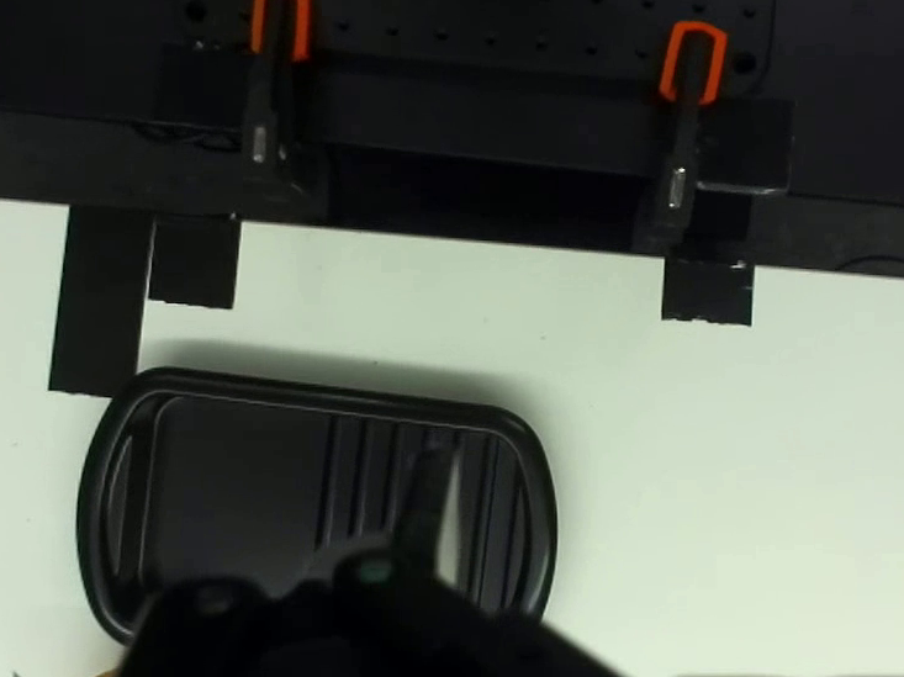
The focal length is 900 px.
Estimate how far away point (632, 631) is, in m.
0.512
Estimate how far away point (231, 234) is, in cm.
51.6
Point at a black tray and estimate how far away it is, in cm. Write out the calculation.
Pixel: (248, 470)
Opposite edges: (78, 509), (549, 478)
Span in the image = sqrt((549 - 78)^2 + (509 - 478)^2) = 472 px
Actual span: about 25.6 cm
Depth = focal length * actual span / span in the image = 900 * 25.6 / 472 = 48.8 cm
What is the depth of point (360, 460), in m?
0.513
